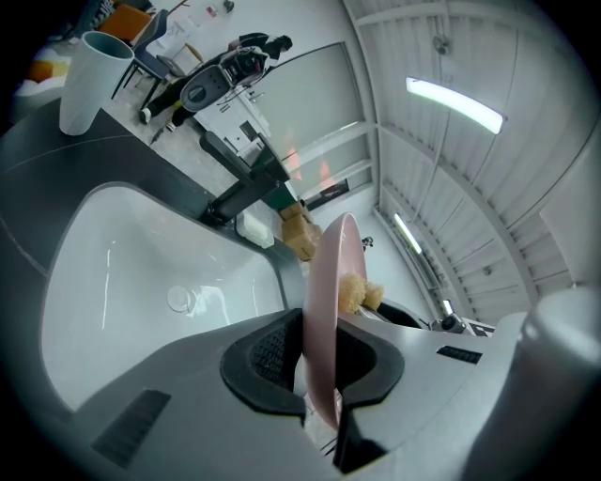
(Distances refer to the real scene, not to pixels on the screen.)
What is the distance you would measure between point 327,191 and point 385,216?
2.333 m

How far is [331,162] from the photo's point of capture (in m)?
2.998

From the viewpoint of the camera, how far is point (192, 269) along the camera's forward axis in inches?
7.88

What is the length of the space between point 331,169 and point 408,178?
178.5 cm

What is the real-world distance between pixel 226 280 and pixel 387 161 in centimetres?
402.5

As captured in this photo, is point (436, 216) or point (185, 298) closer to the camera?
point (185, 298)

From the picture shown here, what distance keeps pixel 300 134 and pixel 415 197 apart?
9.192 feet

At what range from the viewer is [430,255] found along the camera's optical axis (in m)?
2.984

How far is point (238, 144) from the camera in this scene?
1658 mm

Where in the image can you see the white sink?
[131, 271]

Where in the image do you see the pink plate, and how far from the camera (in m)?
[331, 282], 0.075 m

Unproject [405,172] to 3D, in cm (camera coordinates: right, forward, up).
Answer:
(220.6, 260.6, 149.4)

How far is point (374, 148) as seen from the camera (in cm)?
286.5

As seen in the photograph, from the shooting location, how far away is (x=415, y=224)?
9.356 feet

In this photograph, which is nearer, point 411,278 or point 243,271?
point 243,271

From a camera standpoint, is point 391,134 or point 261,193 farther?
point 391,134

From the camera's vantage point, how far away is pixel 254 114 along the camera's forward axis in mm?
1406

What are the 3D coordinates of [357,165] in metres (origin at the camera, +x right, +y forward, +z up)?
(1.295, 3.214, 1.850)

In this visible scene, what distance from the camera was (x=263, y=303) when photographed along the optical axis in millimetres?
334
